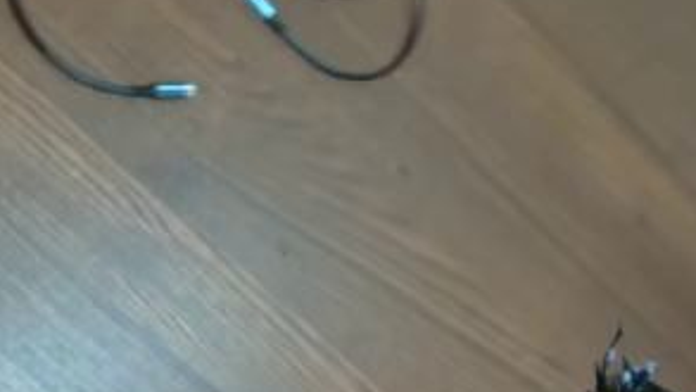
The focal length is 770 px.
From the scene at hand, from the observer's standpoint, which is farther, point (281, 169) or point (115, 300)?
point (281, 169)

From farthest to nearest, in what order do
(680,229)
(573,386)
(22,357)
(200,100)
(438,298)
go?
(680,229) → (573,386) → (438,298) → (200,100) → (22,357)

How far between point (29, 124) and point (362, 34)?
277 mm

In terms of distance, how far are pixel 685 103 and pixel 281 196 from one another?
1.334 feet

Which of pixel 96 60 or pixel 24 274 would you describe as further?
pixel 96 60

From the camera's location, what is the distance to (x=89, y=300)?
45.6 cm

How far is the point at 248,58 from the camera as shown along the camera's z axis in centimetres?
55.0

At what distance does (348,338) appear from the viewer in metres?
0.559

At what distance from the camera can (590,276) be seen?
0.714m

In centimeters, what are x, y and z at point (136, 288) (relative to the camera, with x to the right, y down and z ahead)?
(-13.2, 5.8, 47.5)

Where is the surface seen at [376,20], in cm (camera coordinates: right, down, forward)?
(2.2, -14.3, 62.6)

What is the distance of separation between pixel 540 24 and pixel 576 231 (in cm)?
19.1

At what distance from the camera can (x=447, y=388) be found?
23.68 inches

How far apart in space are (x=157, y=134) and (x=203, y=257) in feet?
0.284

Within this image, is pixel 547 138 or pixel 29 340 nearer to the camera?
pixel 29 340

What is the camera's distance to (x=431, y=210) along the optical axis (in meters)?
0.623

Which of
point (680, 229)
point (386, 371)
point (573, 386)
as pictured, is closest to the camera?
point (386, 371)

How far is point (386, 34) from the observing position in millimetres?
630

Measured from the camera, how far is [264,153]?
0.545 m

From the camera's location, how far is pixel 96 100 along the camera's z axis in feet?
1.570

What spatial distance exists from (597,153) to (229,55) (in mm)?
379

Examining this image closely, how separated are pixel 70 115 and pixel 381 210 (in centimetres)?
24.4

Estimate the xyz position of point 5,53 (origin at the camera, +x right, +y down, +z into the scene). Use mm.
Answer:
(-212, -88, 449)
